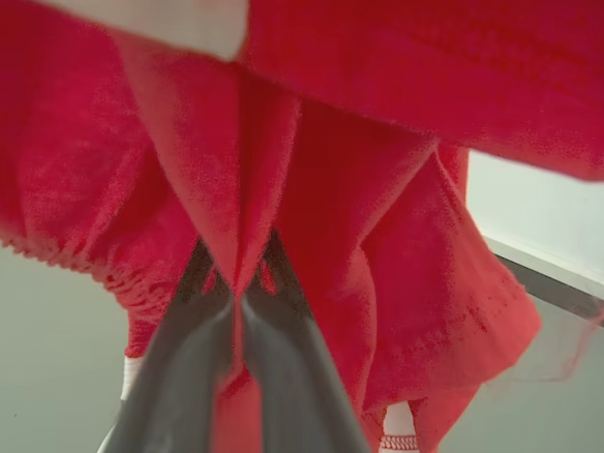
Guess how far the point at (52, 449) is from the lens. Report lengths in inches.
20.6 in.

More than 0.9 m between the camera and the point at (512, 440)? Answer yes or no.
no

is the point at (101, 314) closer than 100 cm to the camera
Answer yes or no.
yes

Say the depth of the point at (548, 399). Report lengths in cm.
I'd say 61.3 cm.

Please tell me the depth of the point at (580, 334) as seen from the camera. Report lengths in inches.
The point at (580, 334) sits about 27.0 in away.

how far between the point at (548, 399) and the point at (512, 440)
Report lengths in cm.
approx 7.7 cm

